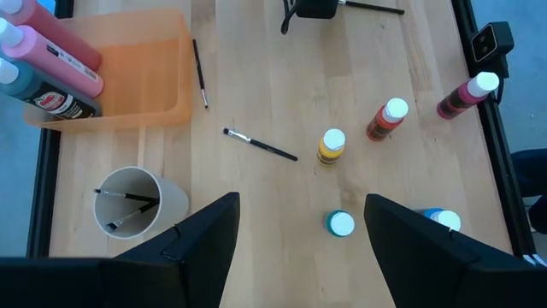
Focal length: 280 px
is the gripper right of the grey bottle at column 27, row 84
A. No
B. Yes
B
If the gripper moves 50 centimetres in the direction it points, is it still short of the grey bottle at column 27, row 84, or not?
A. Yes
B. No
B
